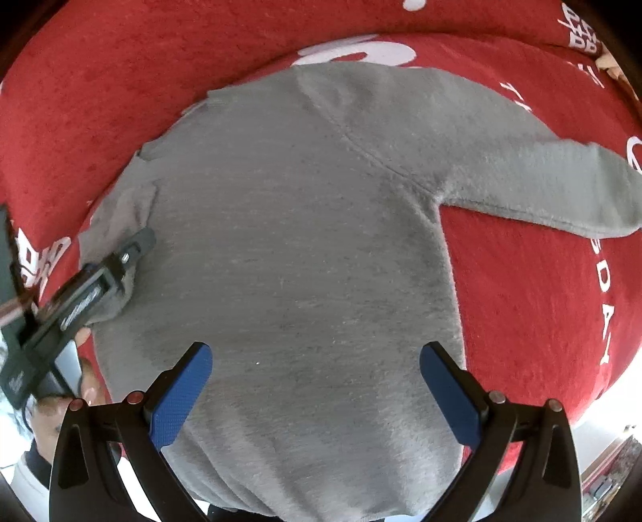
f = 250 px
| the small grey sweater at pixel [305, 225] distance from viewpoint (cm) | 17.9 |
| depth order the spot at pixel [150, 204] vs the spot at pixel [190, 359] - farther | spot at pixel [150, 204] |
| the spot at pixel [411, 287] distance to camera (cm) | 15.2 |
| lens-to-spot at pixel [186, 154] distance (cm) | 22.4 |
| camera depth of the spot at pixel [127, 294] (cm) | 20.4 |
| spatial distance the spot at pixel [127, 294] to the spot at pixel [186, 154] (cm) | 16.5 |
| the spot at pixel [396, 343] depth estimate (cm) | 15.1 |
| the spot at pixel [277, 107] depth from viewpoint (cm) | 18.6 |
